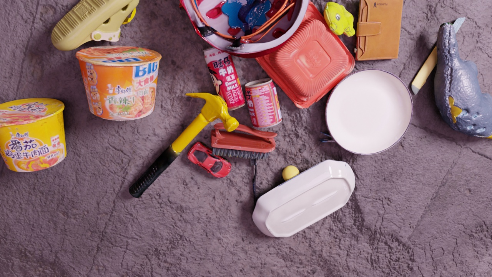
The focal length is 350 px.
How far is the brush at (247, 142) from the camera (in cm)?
77.7
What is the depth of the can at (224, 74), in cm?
73.5
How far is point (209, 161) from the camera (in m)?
0.785
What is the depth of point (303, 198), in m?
0.818
